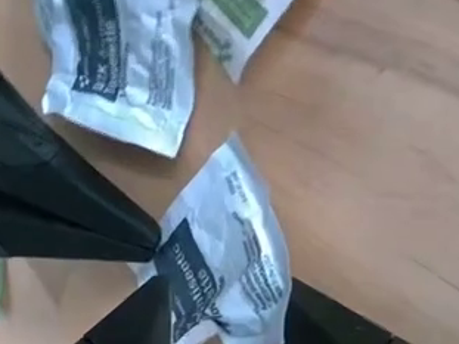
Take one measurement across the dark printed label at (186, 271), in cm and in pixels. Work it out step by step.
Actual size: about 2.5 cm
Edge pixels: (176, 227), (199, 320)
Size in pixels = sqrt((199 - 176)^2 + (320 - 227)^2) = 96 px
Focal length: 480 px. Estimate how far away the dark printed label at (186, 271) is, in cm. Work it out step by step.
Distance from the camera = focal length * actual size / size in pixels = 480 * 2.5 / 96 = 12.5 cm
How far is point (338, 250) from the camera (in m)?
0.098
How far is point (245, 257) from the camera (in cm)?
10.8
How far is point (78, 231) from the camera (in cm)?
12.6
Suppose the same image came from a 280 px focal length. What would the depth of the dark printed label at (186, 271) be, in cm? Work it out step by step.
Distance from the camera = focal length * actual size / size in pixels = 280 * 2.5 / 96 = 7.3 cm
